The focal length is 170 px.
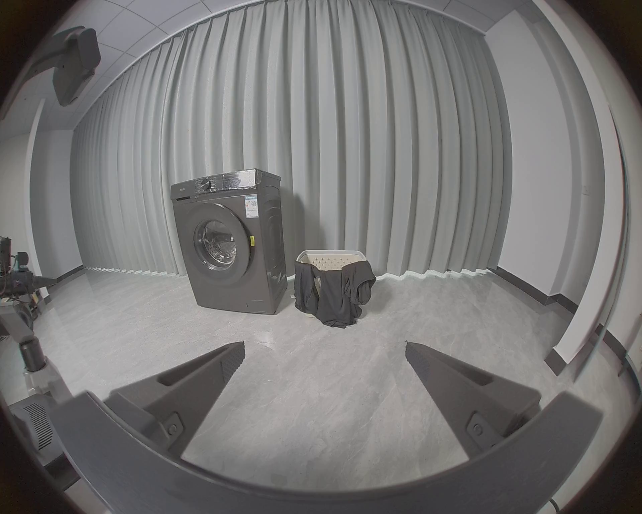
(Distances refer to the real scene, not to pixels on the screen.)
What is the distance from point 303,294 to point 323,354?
1.022ft

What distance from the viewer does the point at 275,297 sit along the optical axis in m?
1.051

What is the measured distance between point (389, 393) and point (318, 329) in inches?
19.39

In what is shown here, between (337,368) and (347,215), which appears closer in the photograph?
(337,368)

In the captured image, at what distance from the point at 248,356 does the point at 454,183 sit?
1883 mm

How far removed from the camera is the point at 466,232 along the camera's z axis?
130.7 centimetres

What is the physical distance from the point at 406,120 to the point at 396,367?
1624mm

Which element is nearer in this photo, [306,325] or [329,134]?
[306,325]

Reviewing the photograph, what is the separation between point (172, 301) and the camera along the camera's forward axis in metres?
1.109

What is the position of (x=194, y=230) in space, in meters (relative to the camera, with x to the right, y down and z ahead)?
(-0.721, -0.150, 0.844)

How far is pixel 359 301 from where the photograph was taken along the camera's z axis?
2.753 ft

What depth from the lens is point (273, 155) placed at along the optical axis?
3.843 feet

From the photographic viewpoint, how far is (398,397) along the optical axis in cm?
51.8

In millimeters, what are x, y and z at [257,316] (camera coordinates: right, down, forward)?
(-398, 371, 1013)

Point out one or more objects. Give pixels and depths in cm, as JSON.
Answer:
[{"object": "clothes", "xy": [335, 291], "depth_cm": 87.5}, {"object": "machine", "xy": [228, 242], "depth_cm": 95.1}, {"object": "basket", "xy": [331, 258], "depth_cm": 112.5}]

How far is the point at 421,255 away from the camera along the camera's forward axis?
55.88 inches

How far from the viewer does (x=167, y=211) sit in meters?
1.300

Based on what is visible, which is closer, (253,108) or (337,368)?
(337,368)
